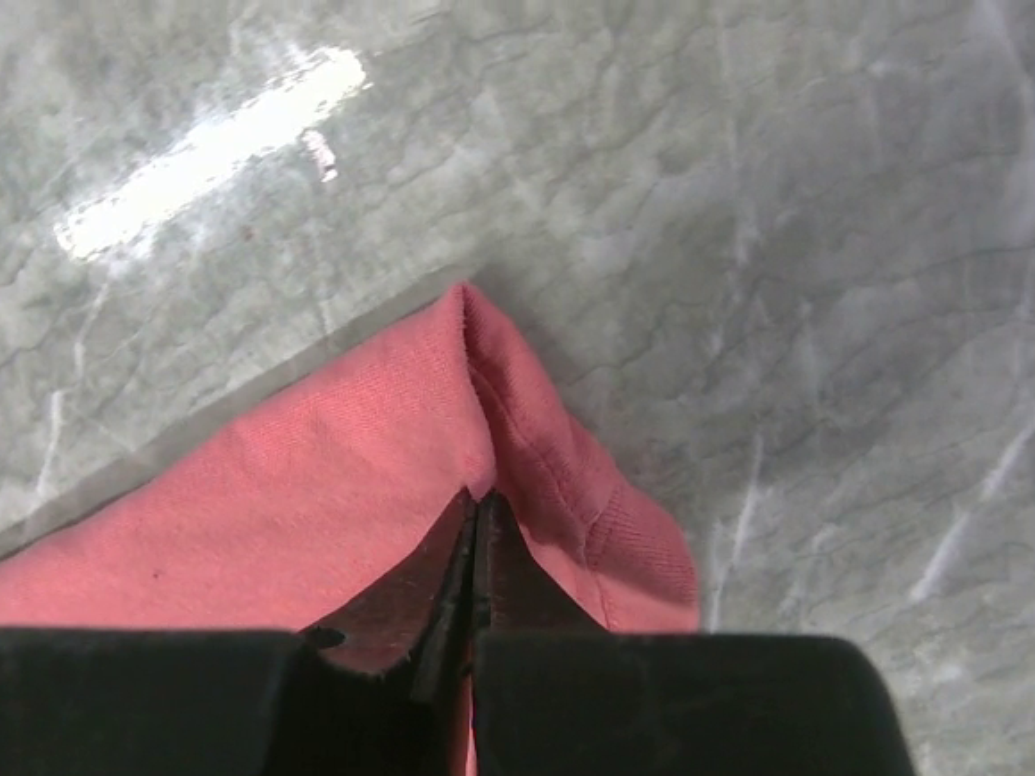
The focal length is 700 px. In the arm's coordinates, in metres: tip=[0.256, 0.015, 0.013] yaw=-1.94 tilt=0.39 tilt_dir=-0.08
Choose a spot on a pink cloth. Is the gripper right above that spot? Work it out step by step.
Pink cloth: at (313, 482)
Spot straight below the gripper: (484, 495)
Gap right in the image: about -0.037 m
Gap up in the image: about 0.004 m
Image right, in the arm's axes = (cos(yaw), sin(yaw)) = (cos(-1.94), sin(-1.94)) = (-0.361, -0.933)
Image up, in the arm's axes = (-sin(yaw), cos(yaw)) = (0.933, -0.361)
Move = gap right * image right + gap up * image up = -0.037 * (-0.361, -0.933) + 0.004 * (0.933, -0.361) = (0.017, 0.033) m
Target = tip + move = (0.256, 0.015) + (0.017, 0.033) = (0.273, 0.048) m
Distance to move = sqrt(0.017^2 + 0.033^2) = 0.037 m
Lined up (within 0.02 m)? 0.037 >= 0.02, so no
